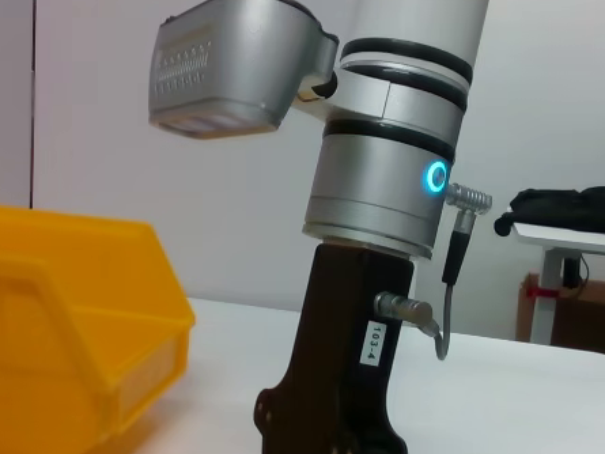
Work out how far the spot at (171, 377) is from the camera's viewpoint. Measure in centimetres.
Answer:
Somewhere near 51.9 cm.
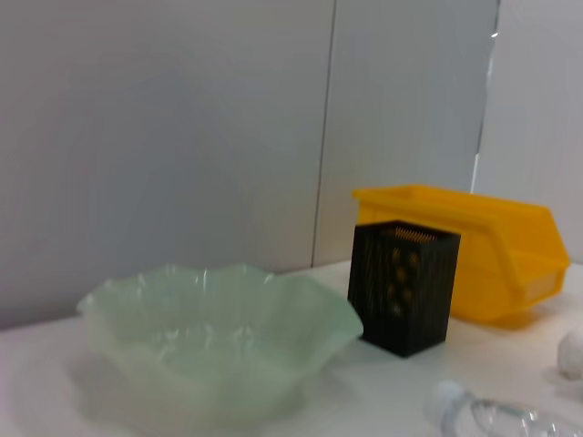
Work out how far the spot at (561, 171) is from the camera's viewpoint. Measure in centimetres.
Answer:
Somewhere near 93.0 cm.
